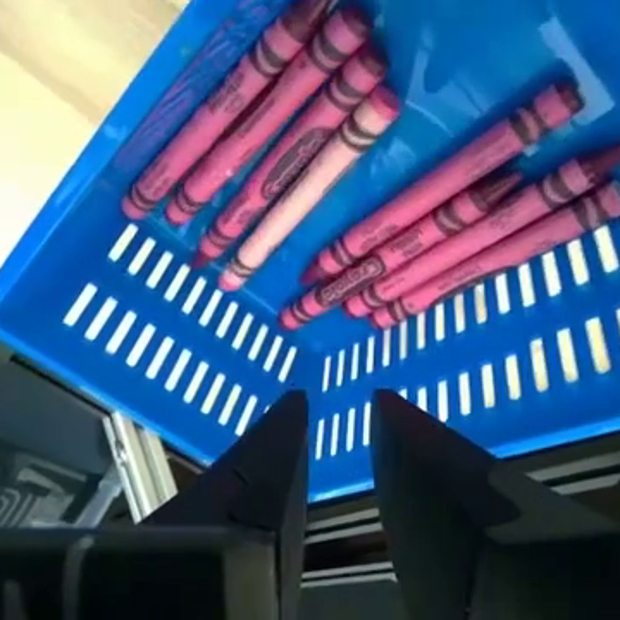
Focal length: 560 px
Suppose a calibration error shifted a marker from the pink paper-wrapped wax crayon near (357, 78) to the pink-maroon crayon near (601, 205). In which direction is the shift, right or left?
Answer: Right.
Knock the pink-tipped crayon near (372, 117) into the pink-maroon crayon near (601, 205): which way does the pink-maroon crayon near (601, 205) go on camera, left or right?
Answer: Right.
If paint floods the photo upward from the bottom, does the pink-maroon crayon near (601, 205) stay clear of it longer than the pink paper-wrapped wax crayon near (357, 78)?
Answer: No.
